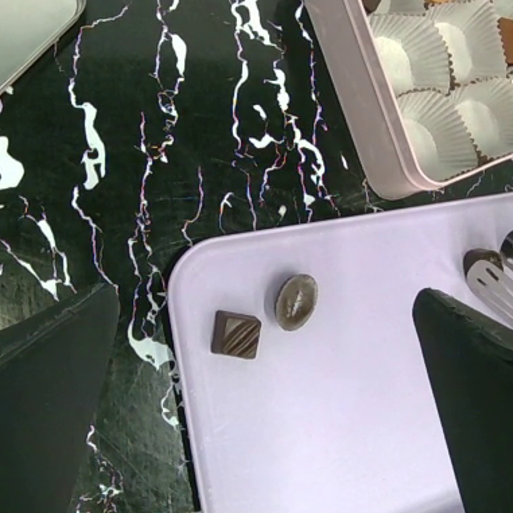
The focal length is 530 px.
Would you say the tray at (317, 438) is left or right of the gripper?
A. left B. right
B
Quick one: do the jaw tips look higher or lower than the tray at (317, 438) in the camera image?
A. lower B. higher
B
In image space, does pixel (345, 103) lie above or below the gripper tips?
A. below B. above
B
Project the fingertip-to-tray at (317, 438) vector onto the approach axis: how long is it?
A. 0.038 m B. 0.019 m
A
